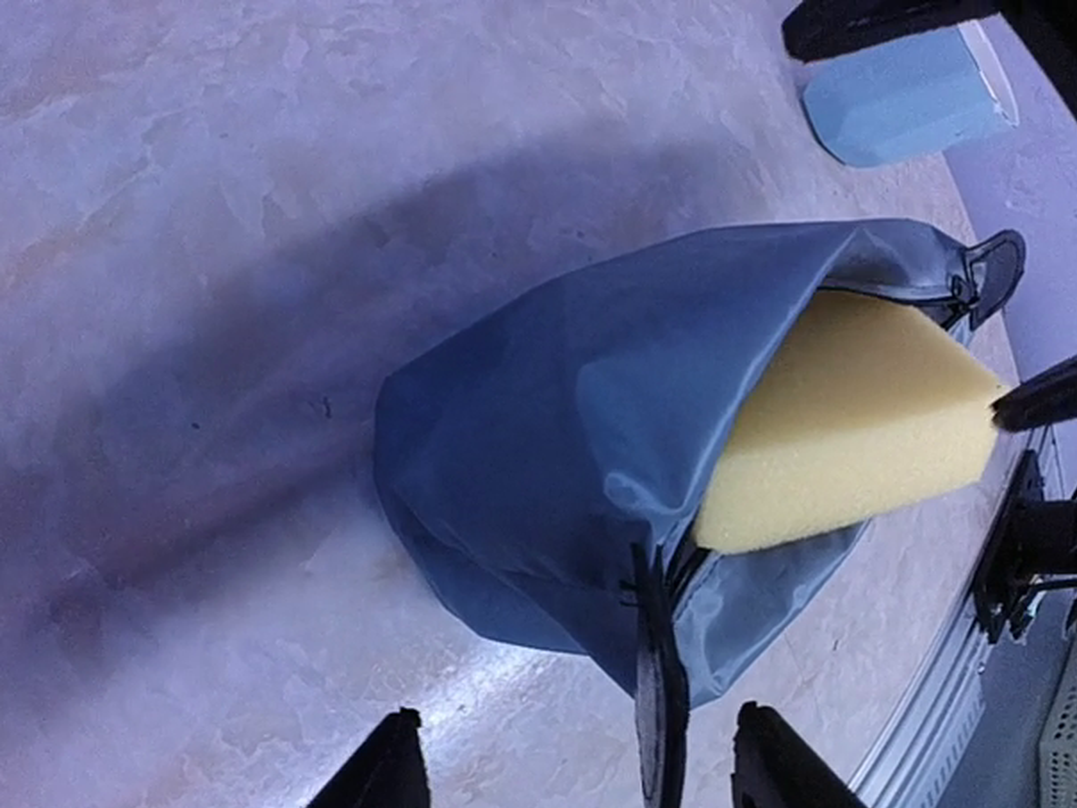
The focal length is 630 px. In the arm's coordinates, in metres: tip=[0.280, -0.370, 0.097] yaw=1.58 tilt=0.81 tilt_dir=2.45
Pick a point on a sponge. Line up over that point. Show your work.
Sponge: pixel (865, 420)
Going straight down, the gripper lands at: (580, 741)
Offset right in the image ≈ 0.062 m
Offset up in the image ≈ 0.054 m
Image right, in the arm's axes = (cos(yaw), sin(yaw)) = (cos(1.58), sin(1.58)) = (-0.009, 1.000)
Image up, in the arm's axes = (-sin(yaw), cos(yaw)) = (-1.000, -0.009)
Move = offset right × image right + offset up × image up = 0.062 × (-0.009, 1.000) + 0.054 × (-1.000, -0.009) = (-0.055, 0.062) m
Goal = tip + move = (0.280, -0.370) + (-0.055, 0.062) = (0.225, -0.308) m
Distance to move = √((-0.055)² + 0.062²) = 0.083 m
Lined up before the move (within 0.02 m)? 0.083 ≥ 0.02, so no
